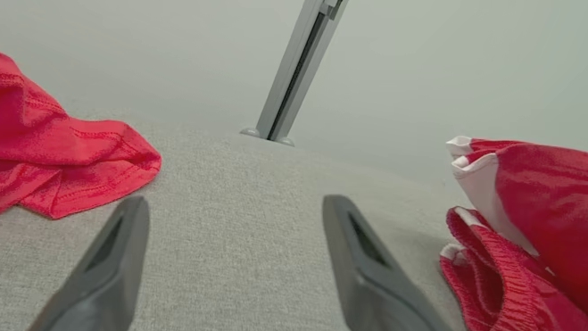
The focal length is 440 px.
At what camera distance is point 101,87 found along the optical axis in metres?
0.721

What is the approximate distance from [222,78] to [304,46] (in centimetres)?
15.1

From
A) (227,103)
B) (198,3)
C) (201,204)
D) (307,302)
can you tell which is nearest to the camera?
(307,302)

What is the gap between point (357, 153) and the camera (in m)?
0.893

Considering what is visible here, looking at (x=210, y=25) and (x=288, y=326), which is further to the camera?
(x=210, y=25)

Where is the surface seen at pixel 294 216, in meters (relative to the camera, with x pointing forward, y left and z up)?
(0.347, -0.001, -0.040)

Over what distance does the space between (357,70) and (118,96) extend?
421mm

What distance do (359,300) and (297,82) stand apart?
742 mm

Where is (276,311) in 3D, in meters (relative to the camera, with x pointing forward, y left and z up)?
(0.251, 0.010, -0.084)

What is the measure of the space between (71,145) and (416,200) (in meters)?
0.348

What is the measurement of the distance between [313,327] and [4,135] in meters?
0.206

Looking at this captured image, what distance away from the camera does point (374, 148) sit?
89.6 centimetres

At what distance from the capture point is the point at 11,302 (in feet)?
0.624

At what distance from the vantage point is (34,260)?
0.214 m

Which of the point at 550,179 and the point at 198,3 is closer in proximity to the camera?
the point at 550,179

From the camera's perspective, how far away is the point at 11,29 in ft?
2.117

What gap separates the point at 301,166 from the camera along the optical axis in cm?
44.6

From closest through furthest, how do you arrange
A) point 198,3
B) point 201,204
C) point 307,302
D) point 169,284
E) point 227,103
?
1. point 169,284
2. point 307,302
3. point 201,204
4. point 198,3
5. point 227,103

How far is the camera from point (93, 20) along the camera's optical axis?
665 millimetres

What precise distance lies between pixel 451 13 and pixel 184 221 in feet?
2.199

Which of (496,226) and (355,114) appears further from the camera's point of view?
(355,114)

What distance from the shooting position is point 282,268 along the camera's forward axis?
0.284 metres

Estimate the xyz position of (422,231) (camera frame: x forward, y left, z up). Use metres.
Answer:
(0.413, -0.116, -0.060)
